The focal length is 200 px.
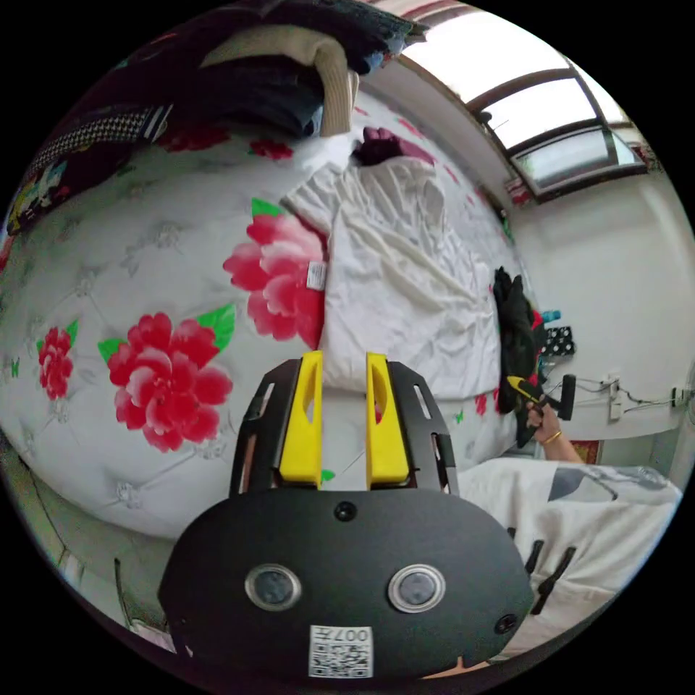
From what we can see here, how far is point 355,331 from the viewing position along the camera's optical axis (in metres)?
0.31

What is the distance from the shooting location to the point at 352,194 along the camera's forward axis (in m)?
0.38

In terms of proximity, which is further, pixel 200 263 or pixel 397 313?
pixel 397 313

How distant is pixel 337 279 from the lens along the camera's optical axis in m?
0.30

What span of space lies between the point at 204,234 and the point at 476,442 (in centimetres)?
77.4

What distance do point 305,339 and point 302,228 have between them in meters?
0.19

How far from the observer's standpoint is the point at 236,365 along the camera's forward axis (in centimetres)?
22.7

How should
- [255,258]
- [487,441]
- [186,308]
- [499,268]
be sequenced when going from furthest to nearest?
[499,268] → [487,441] → [255,258] → [186,308]

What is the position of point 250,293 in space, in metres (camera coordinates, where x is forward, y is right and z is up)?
(0.246, -0.130, 0.080)

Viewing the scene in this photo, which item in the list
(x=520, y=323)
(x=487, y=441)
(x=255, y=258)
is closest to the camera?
(x=255, y=258)

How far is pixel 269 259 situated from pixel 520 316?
37.99 inches

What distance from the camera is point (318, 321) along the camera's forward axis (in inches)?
11.45

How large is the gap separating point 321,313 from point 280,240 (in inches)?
5.27

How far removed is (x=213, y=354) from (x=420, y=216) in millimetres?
606

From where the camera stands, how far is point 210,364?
0.691ft

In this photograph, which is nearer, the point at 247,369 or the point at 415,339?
the point at 247,369

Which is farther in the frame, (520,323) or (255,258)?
(520,323)

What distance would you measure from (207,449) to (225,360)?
109mm

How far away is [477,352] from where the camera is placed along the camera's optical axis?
561mm

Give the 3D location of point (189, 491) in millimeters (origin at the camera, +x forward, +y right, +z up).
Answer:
(164, -192, -165)

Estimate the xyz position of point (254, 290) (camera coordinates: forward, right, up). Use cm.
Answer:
(24.9, -12.7, 8.4)

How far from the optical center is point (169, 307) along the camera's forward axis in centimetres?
18.9

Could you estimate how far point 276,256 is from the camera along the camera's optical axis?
0.27m
